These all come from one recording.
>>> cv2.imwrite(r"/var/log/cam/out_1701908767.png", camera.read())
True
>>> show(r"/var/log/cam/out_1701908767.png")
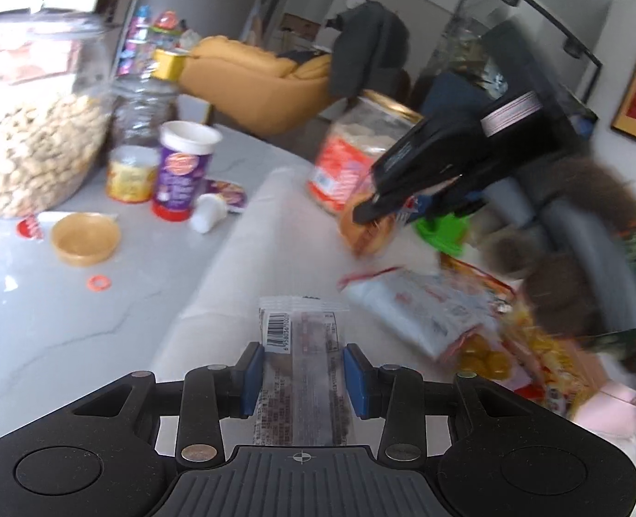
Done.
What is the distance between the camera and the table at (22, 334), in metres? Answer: approximately 0.225 m
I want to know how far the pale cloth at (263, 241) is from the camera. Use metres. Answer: approximately 0.278 m
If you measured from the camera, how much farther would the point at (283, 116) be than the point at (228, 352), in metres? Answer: approximately 1.319 m
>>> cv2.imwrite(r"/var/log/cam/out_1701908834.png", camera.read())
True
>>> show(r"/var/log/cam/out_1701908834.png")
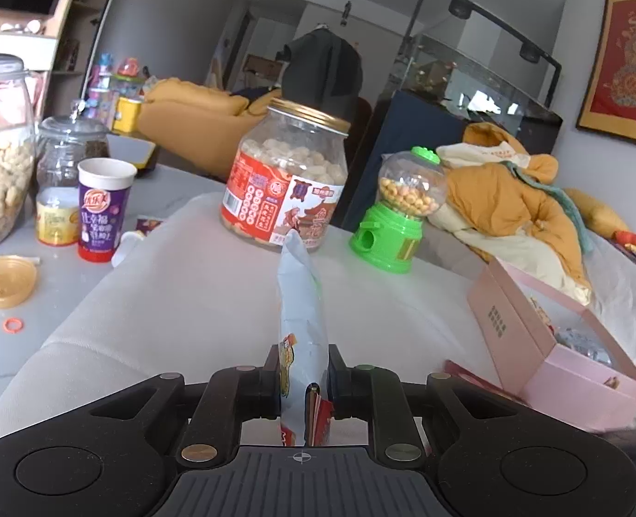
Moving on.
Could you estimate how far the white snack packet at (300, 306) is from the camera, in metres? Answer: approximately 0.117 m
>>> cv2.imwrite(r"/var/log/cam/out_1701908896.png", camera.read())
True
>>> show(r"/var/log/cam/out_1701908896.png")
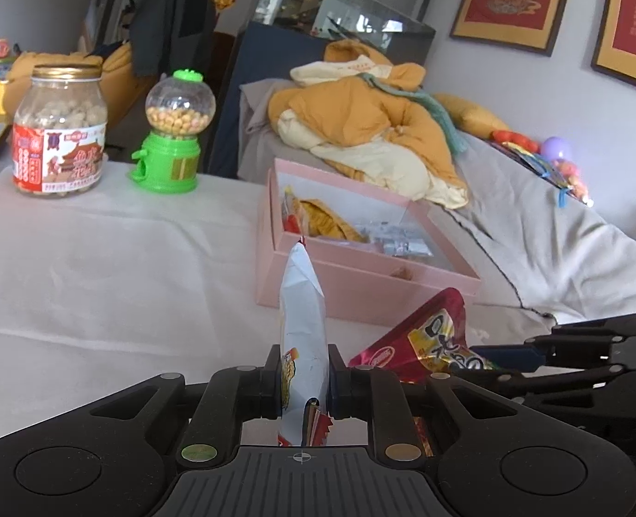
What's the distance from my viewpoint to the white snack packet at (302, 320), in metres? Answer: approximately 0.115 m
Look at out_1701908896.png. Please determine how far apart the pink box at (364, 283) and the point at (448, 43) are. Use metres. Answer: approximately 1.880 m
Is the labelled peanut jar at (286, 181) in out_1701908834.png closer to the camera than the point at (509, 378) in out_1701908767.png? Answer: no
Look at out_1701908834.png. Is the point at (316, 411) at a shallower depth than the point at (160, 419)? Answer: no
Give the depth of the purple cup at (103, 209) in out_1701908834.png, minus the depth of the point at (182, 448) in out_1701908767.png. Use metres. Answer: 0.311 m
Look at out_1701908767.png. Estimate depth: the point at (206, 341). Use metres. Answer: approximately 0.182 m
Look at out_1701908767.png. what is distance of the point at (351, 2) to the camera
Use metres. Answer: approximately 4.018 m
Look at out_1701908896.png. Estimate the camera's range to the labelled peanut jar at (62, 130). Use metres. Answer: approximately 0.262 m
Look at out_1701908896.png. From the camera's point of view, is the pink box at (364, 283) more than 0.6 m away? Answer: no
